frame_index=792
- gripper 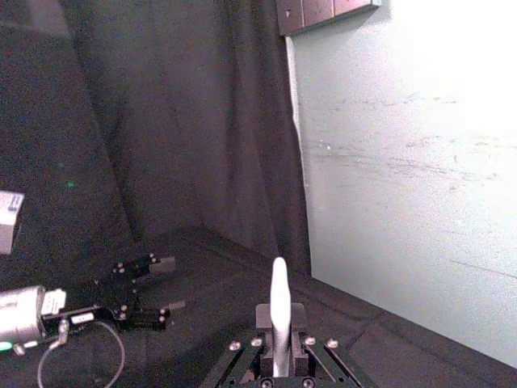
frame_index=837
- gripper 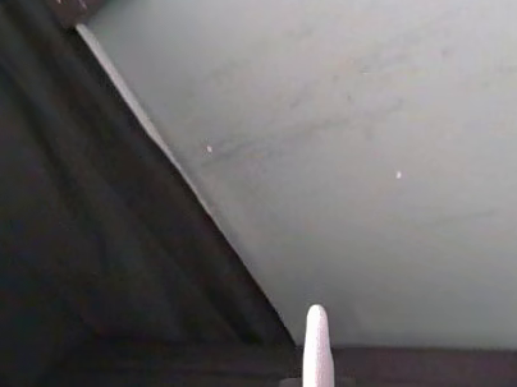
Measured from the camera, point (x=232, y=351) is 59.5 cm away.
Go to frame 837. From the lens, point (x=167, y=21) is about 79.4 cm away.
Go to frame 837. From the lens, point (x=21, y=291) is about 82.8 cm away.
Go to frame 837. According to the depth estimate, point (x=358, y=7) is 61.8 cm from the camera.
